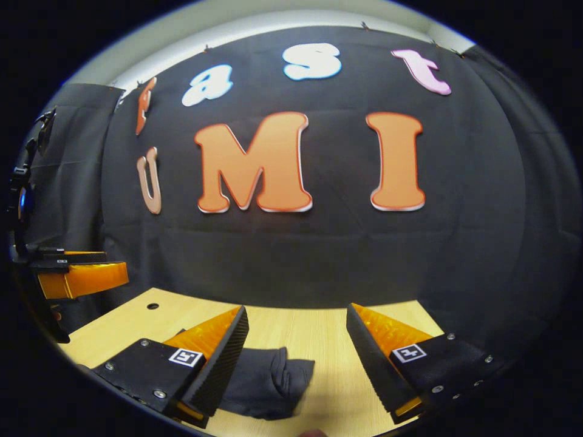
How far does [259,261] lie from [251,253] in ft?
0.126

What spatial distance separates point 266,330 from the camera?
1.496 ft

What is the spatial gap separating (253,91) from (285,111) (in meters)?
0.141

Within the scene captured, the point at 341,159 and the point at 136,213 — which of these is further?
the point at 136,213

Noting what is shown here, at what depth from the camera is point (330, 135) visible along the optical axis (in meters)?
0.439

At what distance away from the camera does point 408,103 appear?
38.4 centimetres

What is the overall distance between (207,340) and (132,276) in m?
1.064

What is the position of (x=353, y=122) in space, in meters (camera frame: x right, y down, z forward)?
(0.158, -0.280, 0.424)

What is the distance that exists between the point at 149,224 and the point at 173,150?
0.365 m

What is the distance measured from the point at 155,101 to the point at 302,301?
1104mm

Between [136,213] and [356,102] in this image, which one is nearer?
[356,102]

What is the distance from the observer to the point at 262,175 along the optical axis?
0.490 m

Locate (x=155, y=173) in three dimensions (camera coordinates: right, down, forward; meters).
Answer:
(-0.512, -0.194, 0.585)

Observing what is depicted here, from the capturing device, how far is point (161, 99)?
54.3 centimetres

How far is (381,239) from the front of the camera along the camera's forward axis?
49.5 cm

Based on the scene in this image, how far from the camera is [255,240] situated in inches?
21.50

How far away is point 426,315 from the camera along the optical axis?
41.9 cm

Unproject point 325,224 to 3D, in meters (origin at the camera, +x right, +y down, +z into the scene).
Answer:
(0.088, 0.019, 0.502)

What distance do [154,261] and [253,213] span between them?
1.894 ft

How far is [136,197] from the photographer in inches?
25.38

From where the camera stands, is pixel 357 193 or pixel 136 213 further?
pixel 136 213
